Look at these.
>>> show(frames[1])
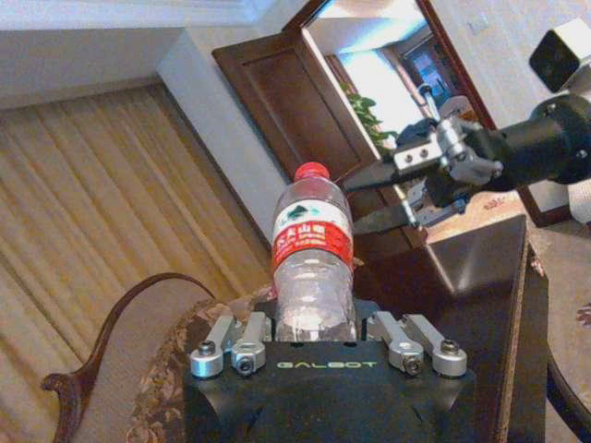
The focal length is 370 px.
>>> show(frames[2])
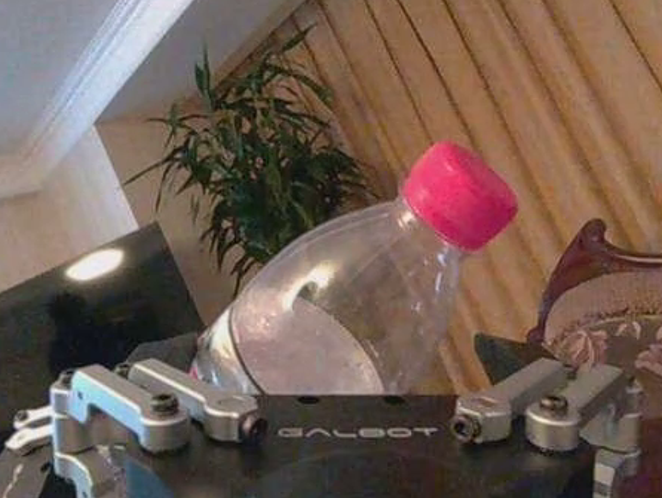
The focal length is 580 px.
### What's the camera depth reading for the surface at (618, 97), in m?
2.08 meters

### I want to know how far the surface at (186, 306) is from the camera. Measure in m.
2.56 meters

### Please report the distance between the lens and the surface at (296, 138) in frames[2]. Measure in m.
2.31 meters

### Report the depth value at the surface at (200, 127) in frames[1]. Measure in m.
2.55 meters

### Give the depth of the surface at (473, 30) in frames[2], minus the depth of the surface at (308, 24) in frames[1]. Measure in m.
-0.39 meters

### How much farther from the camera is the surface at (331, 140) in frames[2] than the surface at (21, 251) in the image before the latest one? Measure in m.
0.93 meters

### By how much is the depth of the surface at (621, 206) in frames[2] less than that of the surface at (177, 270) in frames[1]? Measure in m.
0.37 meters

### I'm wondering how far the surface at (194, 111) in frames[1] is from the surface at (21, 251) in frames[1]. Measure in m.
1.34 meters

